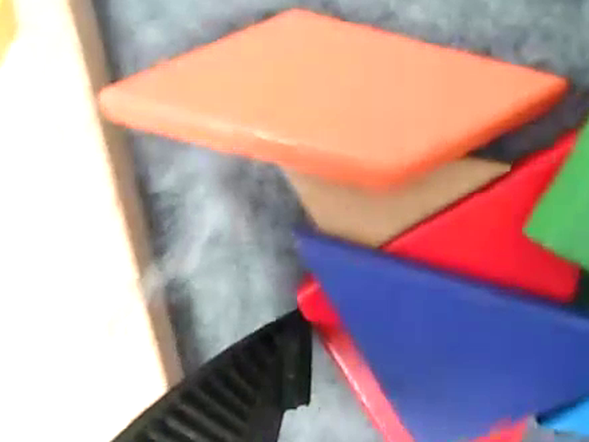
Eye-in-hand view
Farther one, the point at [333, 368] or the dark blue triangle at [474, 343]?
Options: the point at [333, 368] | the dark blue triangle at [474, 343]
the point at [333, 368]
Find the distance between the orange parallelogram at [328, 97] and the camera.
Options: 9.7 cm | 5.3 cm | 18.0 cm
9.7 cm
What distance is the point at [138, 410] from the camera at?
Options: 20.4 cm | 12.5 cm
12.5 cm
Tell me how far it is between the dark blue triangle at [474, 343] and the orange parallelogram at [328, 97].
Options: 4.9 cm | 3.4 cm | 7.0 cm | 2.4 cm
4.9 cm
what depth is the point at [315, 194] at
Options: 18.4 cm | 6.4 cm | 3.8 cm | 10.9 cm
10.9 cm
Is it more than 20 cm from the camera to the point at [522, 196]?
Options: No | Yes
No
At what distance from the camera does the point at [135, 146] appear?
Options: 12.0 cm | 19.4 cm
12.0 cm
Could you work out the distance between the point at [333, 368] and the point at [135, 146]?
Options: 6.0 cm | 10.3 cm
6.0 cm
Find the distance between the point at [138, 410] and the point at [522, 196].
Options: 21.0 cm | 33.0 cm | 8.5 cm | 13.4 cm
8.5 cm
